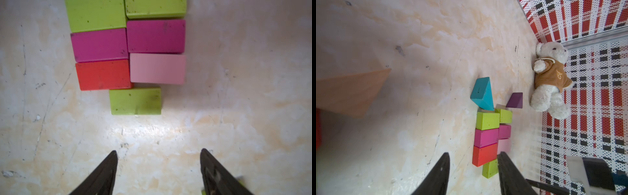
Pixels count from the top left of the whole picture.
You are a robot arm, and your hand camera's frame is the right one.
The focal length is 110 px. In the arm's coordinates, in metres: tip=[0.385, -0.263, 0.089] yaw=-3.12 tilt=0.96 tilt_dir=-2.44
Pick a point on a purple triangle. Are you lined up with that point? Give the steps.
Purple triangle: at (515, 101)
Spot straight below the gripper: (432, 140)
Offset right in the image ≈ 0.217 m
Offset up in the image ≈ 0.051 m
Image right, in the arm's axes = (cos(yaw), sin(yaw)) = (cos(-3.12), sin(-3.12)) = (-1.000, -0.022)
Image up, in the arm's axes = (-sin(yaw), cos(yaw)) = (0.022, -1.000)
Move = offset right * image right + offset up * image up = 0.217 * (-1.000, -0.022) + 0.051 * (0.022, -1.000) = (-0.216, -0.056) m
Goal = tip + move = (0.385, -0.263) + (-0.216, -0.056) = (0.169, -0.319) m
Distance to move = sqrt((-0.216)^2 + (-0.056)^2) = 0.223 m
Lined up (within 0.02 m)? 0.223 >= 0.02, so no
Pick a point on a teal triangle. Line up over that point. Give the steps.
Teal triangle: at (482, 93)
Spot straight below the gripper: (432, 140)
Offset right in the image ≈ 0.070 m
Offset up in the image ≈ 0.059 m
Image right, in the arm's axes = (cos(yaw), sin(yaw)) = (cos(-3.12), sin(-3.12)) = (-1.000, -0.022)
Image up, in the arm's axes = (-sin(yaw), cos(yaw)) = (0.022, -1.000)
Move = offset right * image right + offset up * image up = 0.070 * (-1.000, -0.022) + 0.059 * (0.022, -1.000) = (-0.069, -0.061) m
Goal = tip + move = (0.385, -0.263) + (-0.069, -0.061) = (0.316, -0.324) m
Distance to move = sqrt((-0.069)^2 + (-0.061)^2) = 0.092 m
Lined up already (within 0.02 m)? 0.092 >= 0.02, so no
